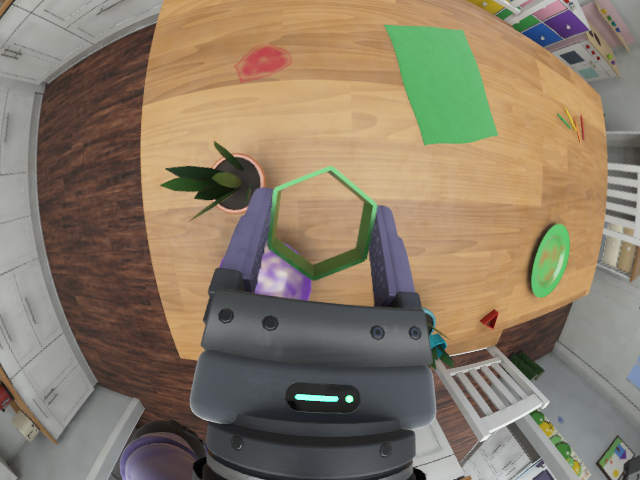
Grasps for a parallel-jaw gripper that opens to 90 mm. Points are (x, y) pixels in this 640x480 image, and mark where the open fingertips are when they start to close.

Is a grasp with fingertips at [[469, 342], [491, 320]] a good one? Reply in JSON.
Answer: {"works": false, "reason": "finger_hits_object"}

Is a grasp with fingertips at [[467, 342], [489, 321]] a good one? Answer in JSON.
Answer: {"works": false, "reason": "finger_hits_object"}

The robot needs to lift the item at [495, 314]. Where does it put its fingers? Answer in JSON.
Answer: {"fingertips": [[478, 328], [499, 305]]}

